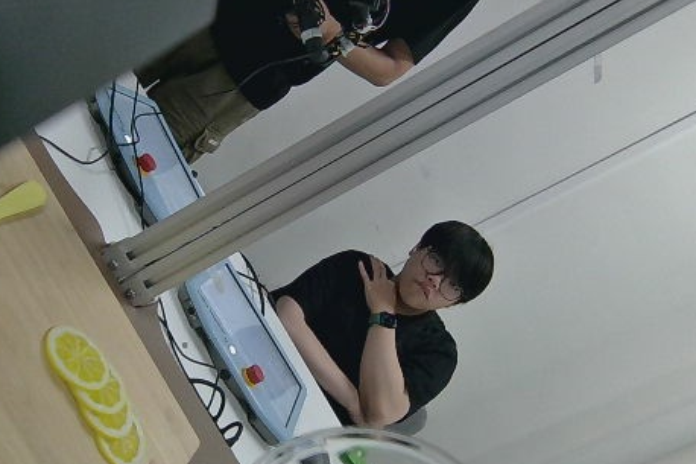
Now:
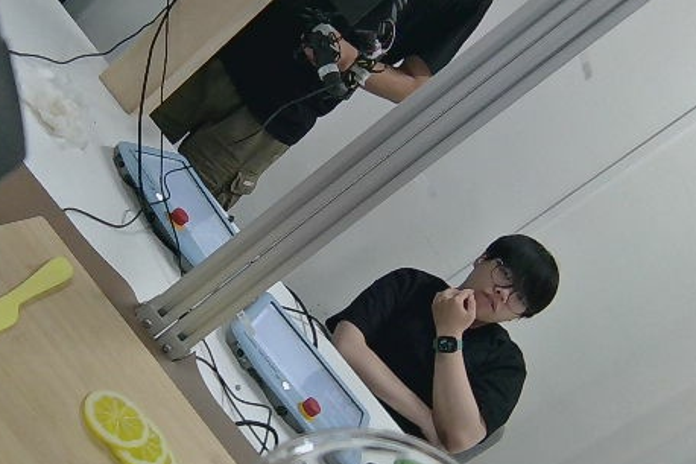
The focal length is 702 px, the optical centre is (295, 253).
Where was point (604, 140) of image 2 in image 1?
[560, 155]
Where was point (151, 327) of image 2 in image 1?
[117, 269]
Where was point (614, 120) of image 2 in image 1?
[573, 138]
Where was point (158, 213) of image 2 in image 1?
[125, 156]
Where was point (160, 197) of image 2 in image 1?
[129, 139]
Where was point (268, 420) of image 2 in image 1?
[215, 381]
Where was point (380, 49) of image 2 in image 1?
[371, 25]
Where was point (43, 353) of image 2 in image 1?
[8, 279]
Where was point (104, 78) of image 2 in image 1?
hidden
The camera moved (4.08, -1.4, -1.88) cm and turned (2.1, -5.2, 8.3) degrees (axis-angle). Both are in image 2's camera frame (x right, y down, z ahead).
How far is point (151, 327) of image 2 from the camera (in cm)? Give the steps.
Match in image 1: (117, 269)
Lens distortion: small
Corrected for the turn = (117, 269) rotated by (-2.1, 5.2, -8.3) degrees = (189, 315)
Disparity in x = 189 − 151 = 38 px
Pixels from centre = 189 − 295 = -106 px
Depth = (focal length × move right − pixels from centre × move ahead) / disparity = (702 × 4.08 − (-106) × (-1.88)) / 38 = (2864.16 − 199.28) / 38 = 2664.88 / 38 = 70.1 cm
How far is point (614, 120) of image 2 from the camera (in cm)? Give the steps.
Match in image 1: (573, 138)
Lens distortion: small
Corrected for the turn = (573, 138) rotated by (-2.1, 5.2, -8.3) degrees = (629, 115)
Disparity in x = 629 − 614 = 15 px
Pixels from centre = 629 − 295 = 334 px
Depth = (focal length × move right − pixels from centre × move ahead) / disparity = (702 × 4.08 − 334 × (-1.88)) / 15 = (2864.16 − (-627.92)) / 15 = 3492.08 / 15 = 232.8 cm
